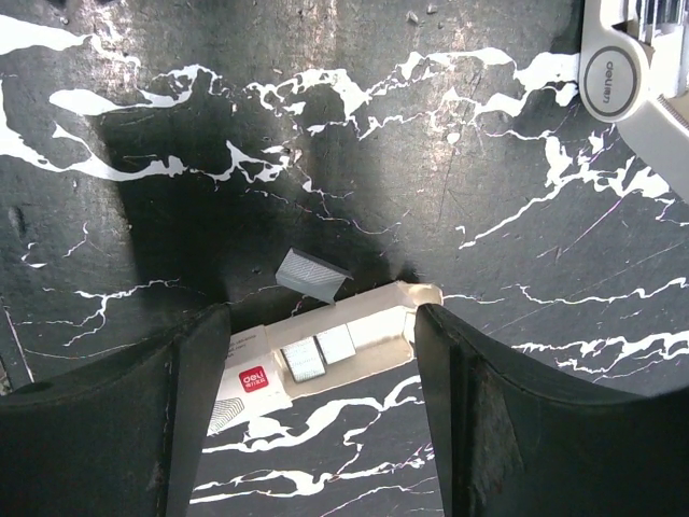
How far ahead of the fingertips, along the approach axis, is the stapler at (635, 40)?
about 43 mm

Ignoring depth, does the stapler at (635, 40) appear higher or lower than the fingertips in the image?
higher

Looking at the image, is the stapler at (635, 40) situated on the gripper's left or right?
right

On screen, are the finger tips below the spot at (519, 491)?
no

